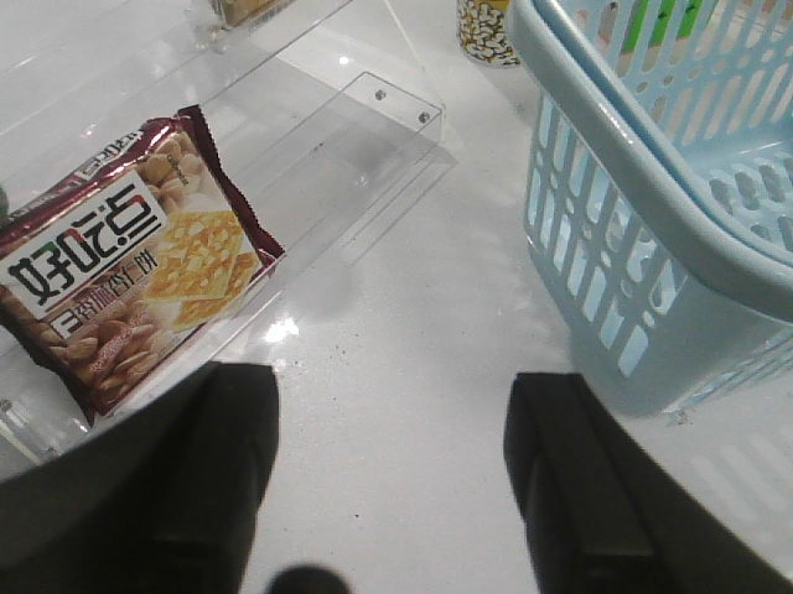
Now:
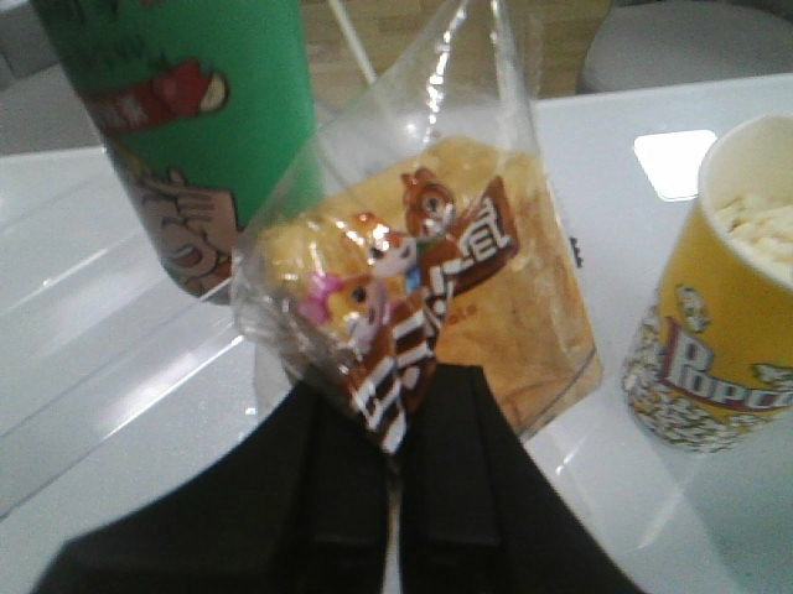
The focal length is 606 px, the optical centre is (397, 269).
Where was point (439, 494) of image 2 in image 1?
on the gripper
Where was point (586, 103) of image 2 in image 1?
out of view
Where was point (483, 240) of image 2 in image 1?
out of view
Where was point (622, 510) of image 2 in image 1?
[450, 100]
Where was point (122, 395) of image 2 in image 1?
[79, 72]
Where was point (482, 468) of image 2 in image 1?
on the gripper
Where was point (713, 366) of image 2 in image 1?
out of view
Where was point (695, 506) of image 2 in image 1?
[500, 94]
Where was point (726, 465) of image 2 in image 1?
[523, 73]
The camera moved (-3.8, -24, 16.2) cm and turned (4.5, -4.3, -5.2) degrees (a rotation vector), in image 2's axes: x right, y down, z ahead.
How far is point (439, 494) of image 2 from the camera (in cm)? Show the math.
In image 1: it moves with the camera, so can't triangulate
Estimated depth ~ 7.8 cm
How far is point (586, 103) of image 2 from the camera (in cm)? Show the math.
In image 1: out of view, so can't triangulate
Estimated depth ~ 60.3 cm
